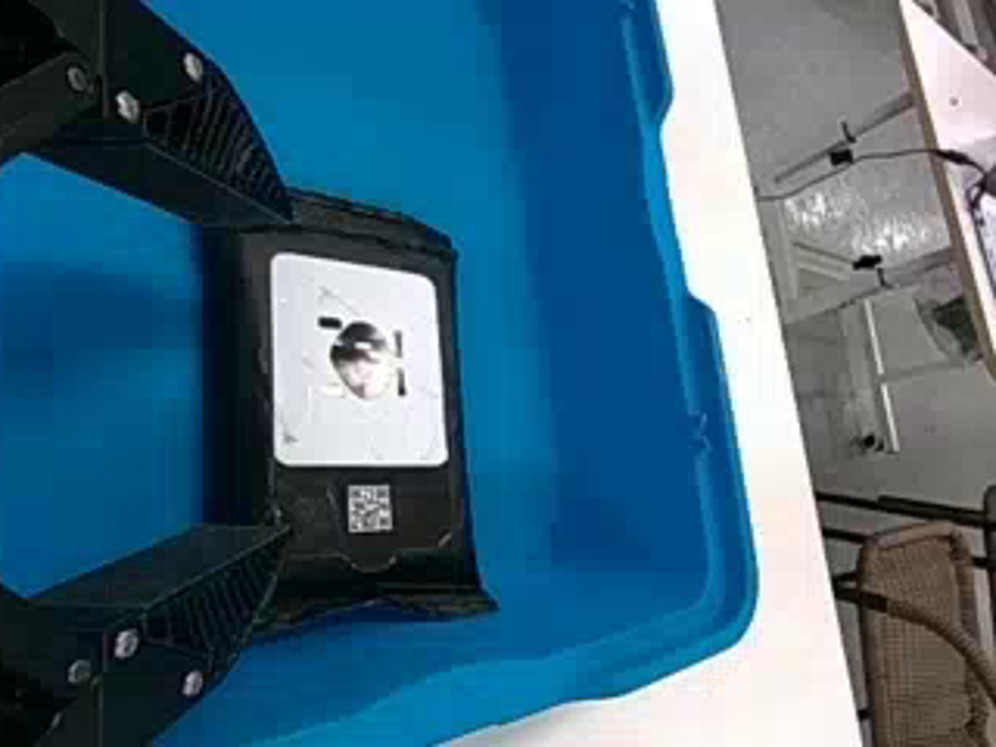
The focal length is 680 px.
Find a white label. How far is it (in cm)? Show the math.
Pixel: (356, 315)
Edges: (359, 266), (359, 465)
Apparent span = 465 − 266 = 199 px
True span ≈ 6.4 cm
Distance from the camera = focal length × true span ÷ apparent span = 680 × 6.4 ÷ 199 = 21.9 cm
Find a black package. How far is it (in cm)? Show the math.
Pixel: (347, 462)
Edges: (317, 197), (364, 602)
Apparent span = √((364 − 317)² + (602 − 197)²) = 408 px
True span ≈ 12.7 cm
Distance from the camera = focal length × true span ÷ apparent span = 680 × 12.7 ÷ 408 = 21.2 cm
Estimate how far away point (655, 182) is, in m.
0.26
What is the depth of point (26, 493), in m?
0.17
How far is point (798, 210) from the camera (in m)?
2.22
